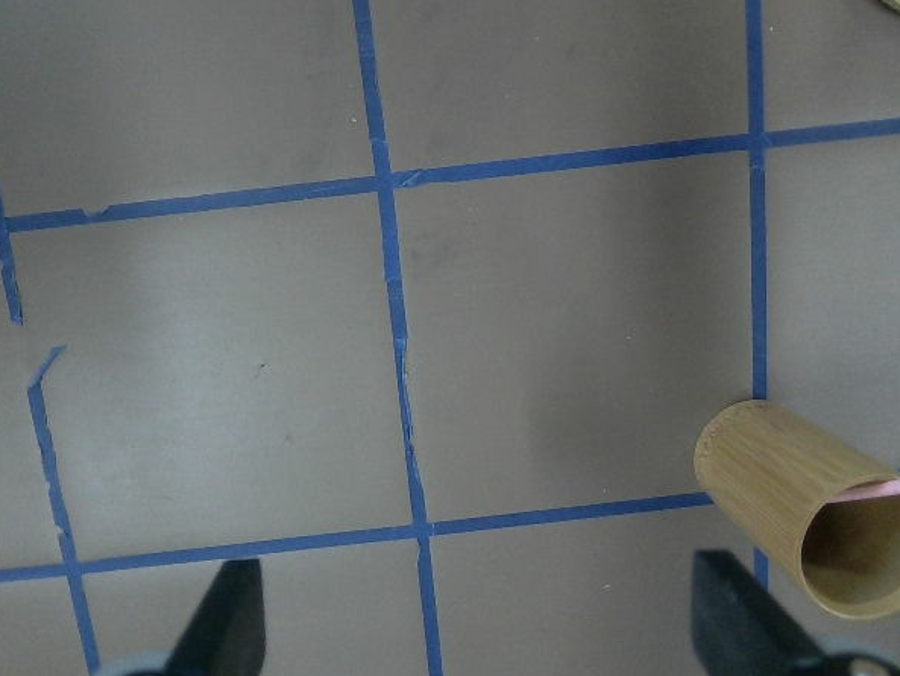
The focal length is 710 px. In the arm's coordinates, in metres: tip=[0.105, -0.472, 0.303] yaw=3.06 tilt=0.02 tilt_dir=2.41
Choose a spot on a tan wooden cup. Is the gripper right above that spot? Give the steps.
Tan wooden cup: pixel (770, 467)
Going straight down, the gripper lands at: (430, 343)
Offset right in the image ≈ 0.191 m
Offset up in the image ≈ -0.065 m
Image right, in the arm's axes = (cos(yaw), sin(yaw)) = (cos(3.06), sin(3.06)) = (-0.997, 0.082)
Image up, in the arm's axes = (-sin(yaw), cos(yaw)) = (-0.082, -0.997)
Move = offset right × image right + offset up × image up = 0.191 × (-0.997, 0.082) + (-0.065) × (-0.082, -0.997) = (-0.185, 0.080) m
Goal = tip + move = (0.105, -0.472) + (-0.185, 0.080) = (-0.080, -0.392) m
Distance to move = √((-0.185)² + 0.080²) = 0.202 m
Lined up (within 0.02 m)? 0.202 ≥ 0.02, so no
